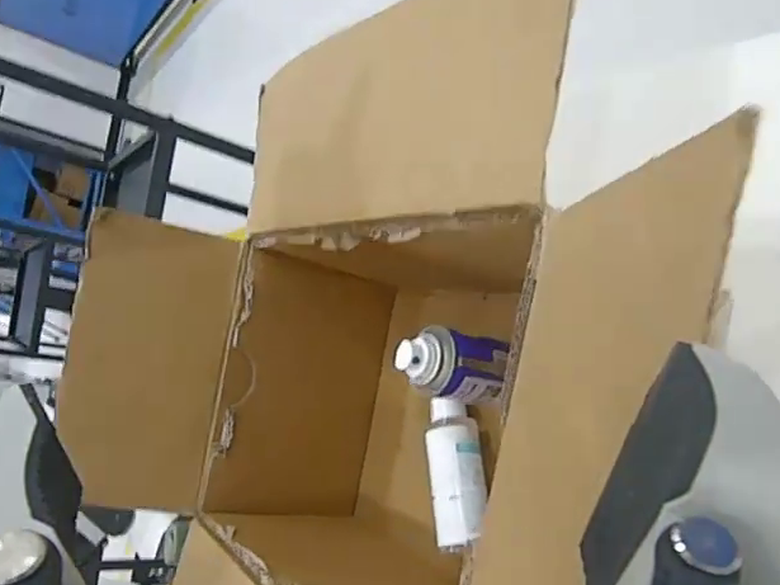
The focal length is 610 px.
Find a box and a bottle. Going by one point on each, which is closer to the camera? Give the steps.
Box: at (251, 405), depth ≈ 49.8 cm
Bottle: at (454, 437), depth ≈ 43.4 cm
Compare the depths: 43.4 < 49.8
Closer: bottle
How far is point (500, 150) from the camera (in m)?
0.255
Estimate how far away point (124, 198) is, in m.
1.019
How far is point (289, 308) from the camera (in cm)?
50.8
